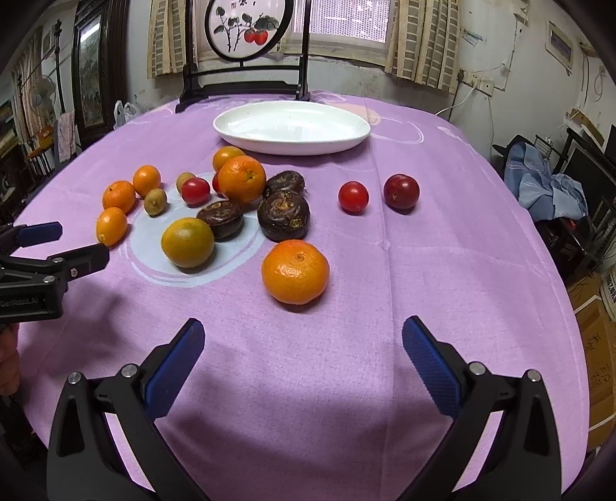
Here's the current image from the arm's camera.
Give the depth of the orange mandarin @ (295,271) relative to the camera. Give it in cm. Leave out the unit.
13.9
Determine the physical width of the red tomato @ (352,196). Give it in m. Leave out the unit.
0.030
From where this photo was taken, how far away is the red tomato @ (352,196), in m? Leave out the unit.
0.217
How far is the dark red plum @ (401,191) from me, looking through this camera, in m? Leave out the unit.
0.221
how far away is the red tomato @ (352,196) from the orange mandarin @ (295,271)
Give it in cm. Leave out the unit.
11.3
